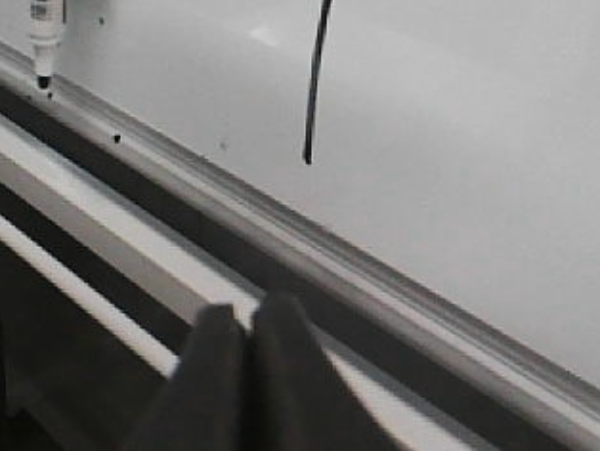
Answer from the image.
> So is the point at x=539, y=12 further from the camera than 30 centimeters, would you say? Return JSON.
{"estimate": false}
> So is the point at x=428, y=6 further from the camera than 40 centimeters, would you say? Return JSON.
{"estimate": false}
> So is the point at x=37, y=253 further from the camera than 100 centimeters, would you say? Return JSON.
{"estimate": false}
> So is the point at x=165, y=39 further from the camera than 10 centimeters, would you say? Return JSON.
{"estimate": true}
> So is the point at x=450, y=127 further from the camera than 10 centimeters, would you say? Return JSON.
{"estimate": true}
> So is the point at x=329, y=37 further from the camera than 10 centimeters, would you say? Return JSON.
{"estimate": true}
